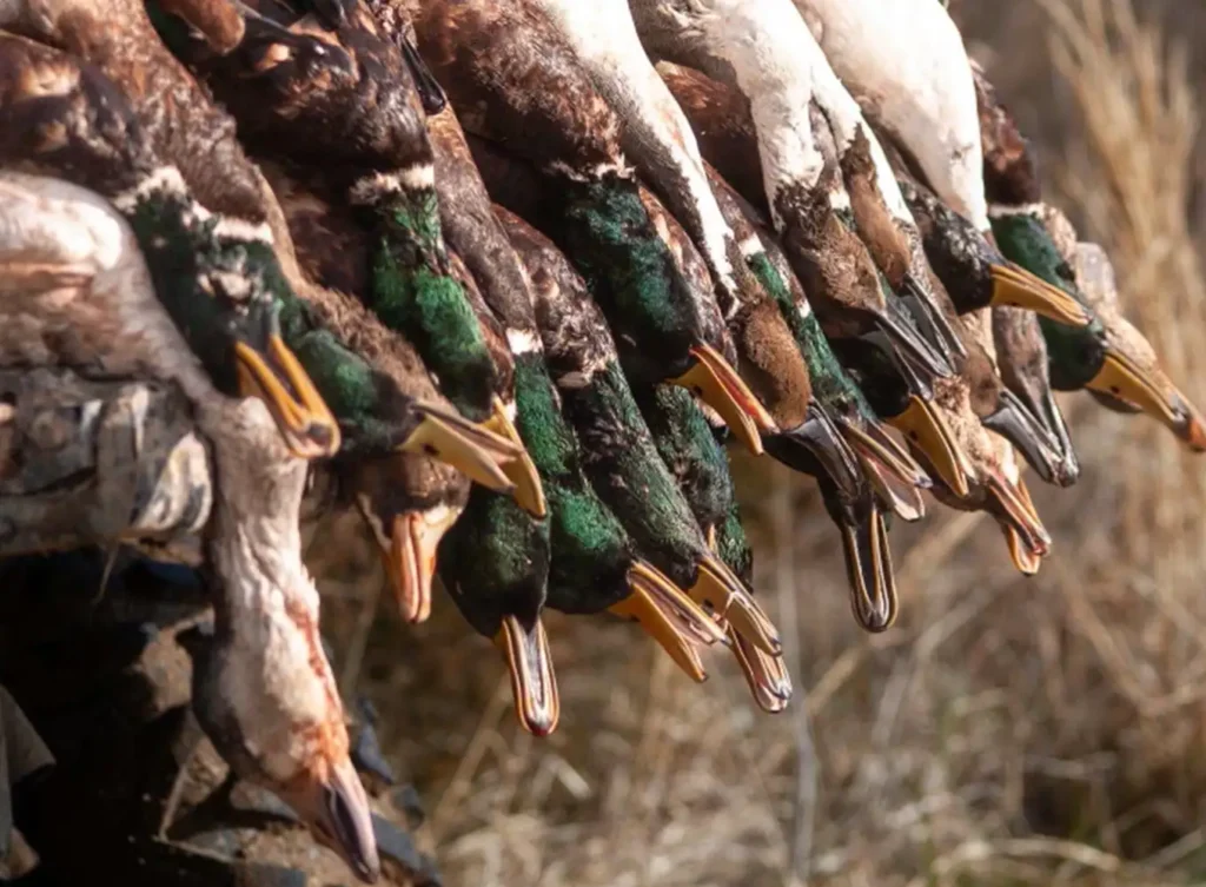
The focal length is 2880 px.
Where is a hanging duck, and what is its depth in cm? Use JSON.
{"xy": [630, 445], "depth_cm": 114.7}
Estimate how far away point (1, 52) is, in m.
0.938
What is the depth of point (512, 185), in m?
1.176
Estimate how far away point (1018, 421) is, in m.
1.378
